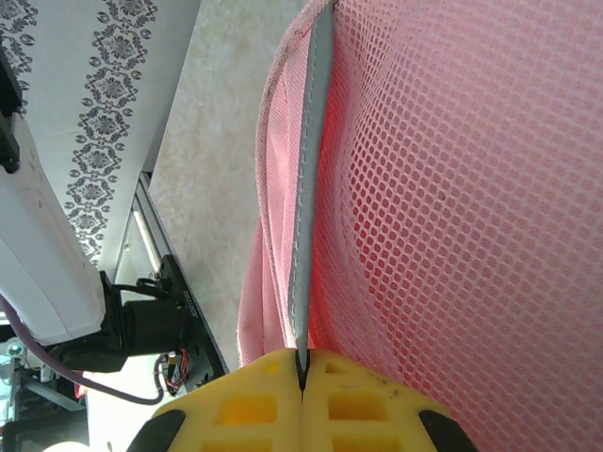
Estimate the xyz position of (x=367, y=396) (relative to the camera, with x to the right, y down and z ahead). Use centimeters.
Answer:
(1.3, 3.2, 7.0)

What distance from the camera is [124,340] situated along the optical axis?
37.7 centimetres

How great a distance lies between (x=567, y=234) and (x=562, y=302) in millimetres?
17

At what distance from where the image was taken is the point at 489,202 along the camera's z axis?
0.097m

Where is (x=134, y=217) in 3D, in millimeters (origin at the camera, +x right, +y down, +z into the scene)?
(-292, -23, 643)

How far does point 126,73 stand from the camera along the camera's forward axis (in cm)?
54.6

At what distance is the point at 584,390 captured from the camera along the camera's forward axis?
88 mm

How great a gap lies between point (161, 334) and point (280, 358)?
1.184ft

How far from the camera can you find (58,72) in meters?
0.505

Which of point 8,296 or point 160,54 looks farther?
point 160,54

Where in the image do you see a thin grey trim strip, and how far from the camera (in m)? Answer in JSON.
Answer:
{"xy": [306, 206], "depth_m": 0.095}

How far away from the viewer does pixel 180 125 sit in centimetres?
50.8

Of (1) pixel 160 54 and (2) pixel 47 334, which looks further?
(1) pixel 160 54

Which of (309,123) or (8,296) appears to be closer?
(309,123)

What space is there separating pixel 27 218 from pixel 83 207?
1.477ft

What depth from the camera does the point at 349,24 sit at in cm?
11.5

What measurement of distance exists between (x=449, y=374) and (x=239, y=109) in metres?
0.339

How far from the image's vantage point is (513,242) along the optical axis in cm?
9.5
